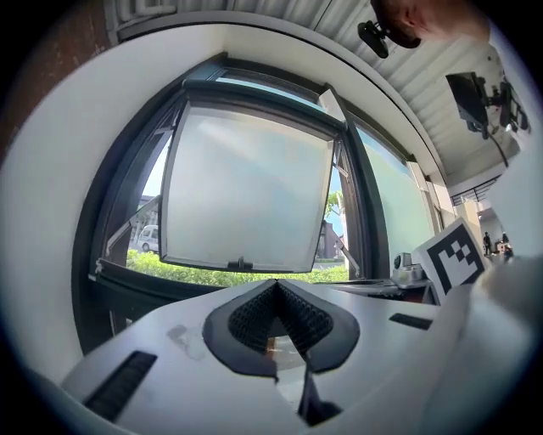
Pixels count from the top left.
Out of point 267,108 and point 313,199, the one further from the camera is point 313,199.
Between point 379,166 and point 252,104, the more distant from the lens is point 379,166.
A string stretched from point 313,199 to point 280,249 would measure 324 millimetres.
The distance of point 379,166 from point 389,226 is about 484 millimetres.
From where the picture was taken, point 221,146 is about 532 millimetres away.
Point 389,226 sits 597 millimetres from the camera.
